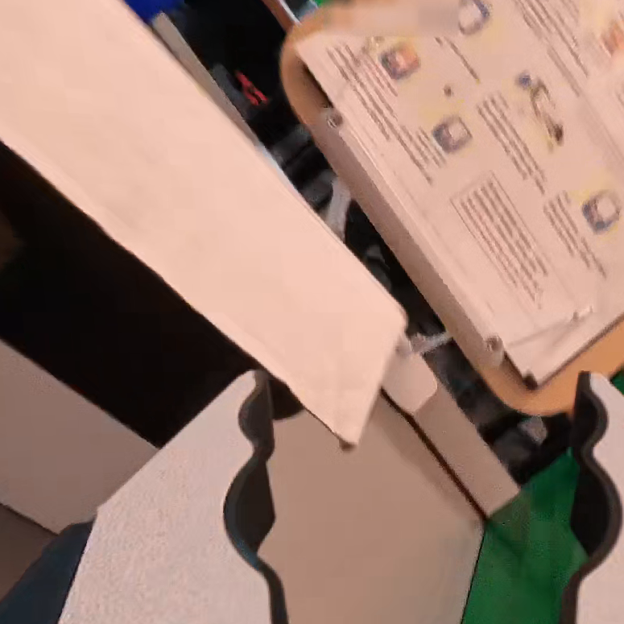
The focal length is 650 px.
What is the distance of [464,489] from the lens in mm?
544

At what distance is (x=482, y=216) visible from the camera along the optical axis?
490 millimetres

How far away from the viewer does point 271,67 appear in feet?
7.579

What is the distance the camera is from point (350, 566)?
1.060 ft

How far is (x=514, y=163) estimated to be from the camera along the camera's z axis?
0.500 m

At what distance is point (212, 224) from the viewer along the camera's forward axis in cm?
16.5

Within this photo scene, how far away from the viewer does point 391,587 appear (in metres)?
0.339

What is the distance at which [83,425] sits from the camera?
0.190m

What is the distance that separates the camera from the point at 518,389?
1.556ft
